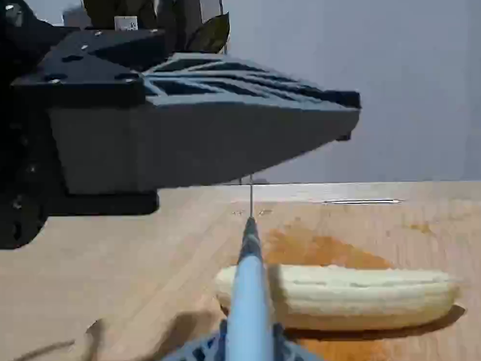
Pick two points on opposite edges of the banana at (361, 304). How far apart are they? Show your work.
True span ≈ 2.7 cm
Edge pixels: (361, 330), (363, 270)
Span in pixels = √((363 − 361)² + (330 − 270)²) = 60 px
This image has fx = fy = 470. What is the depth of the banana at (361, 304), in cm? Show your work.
Distance from the camera = focal length × true span ÷ span in pixels = 470 × 2.7 ÷ 60 = 21.1 cm
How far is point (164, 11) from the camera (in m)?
1.366
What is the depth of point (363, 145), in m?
1.604
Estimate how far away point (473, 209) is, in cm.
35.6
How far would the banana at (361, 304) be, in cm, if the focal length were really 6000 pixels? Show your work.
Distance from the camera = focal length × true span ÷ span in pixels = 6000 × 2.7 ÷ 60 = 270.0 cm
